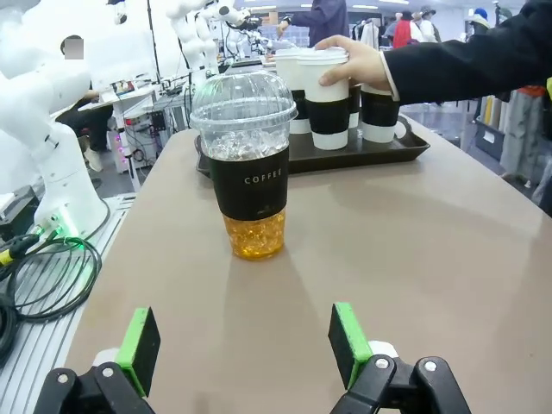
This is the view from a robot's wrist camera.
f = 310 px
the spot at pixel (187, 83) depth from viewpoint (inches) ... 87.1
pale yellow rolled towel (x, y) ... not in the image
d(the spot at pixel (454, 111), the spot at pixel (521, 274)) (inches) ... 196.3
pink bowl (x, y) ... can't see any pink bowl
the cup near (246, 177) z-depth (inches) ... 10.0
